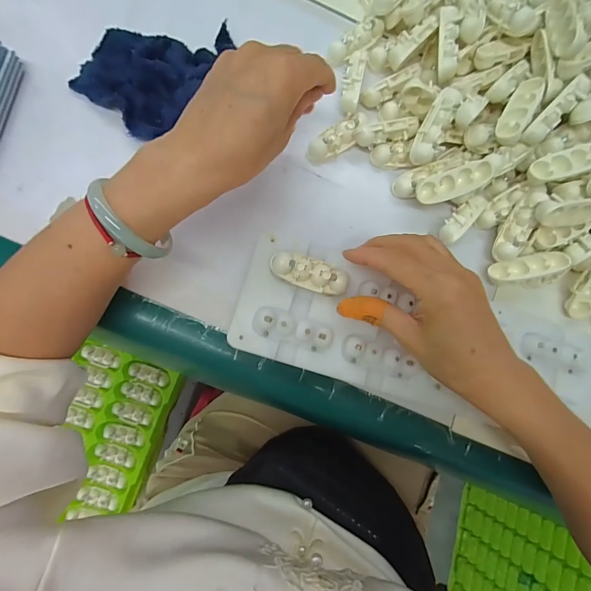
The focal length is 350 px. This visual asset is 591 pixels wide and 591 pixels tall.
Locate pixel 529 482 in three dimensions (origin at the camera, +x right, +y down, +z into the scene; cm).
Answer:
(19.5, 15.6, 28.9)

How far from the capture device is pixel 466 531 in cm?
110.3

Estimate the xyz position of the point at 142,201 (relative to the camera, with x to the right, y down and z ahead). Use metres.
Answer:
(-0.088, -0.054, 0.199)

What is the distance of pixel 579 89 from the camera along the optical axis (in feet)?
0.91

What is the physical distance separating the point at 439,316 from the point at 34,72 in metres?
0.37

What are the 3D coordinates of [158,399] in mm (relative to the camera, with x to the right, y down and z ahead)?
(-210, 159, 528)

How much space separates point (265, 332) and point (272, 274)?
4.7 cm

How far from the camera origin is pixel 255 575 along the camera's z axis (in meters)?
0.23

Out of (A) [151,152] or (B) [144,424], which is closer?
(A) [151,152]

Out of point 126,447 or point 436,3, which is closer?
point 436,3

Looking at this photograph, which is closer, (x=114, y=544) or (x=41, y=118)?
(x=114, y=544)

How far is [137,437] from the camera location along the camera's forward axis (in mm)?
517

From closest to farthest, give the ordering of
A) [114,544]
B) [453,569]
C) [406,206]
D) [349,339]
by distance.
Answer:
1. [114,544]
2. [349,339]
3. [406,206]
4. [453,569]

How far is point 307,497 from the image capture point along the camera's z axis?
32.6cm

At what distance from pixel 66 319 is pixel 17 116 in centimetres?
19.9

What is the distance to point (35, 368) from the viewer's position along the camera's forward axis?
0.22 metres

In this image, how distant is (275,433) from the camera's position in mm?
437

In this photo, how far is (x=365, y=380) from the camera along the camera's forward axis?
27.7cm

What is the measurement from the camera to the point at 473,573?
103.3 cm

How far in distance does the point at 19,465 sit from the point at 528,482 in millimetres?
367

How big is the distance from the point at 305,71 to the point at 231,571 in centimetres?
32.2

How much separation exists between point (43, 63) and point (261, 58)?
22.4 cm

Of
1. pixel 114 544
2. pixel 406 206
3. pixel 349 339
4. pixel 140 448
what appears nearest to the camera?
pixel 114 544
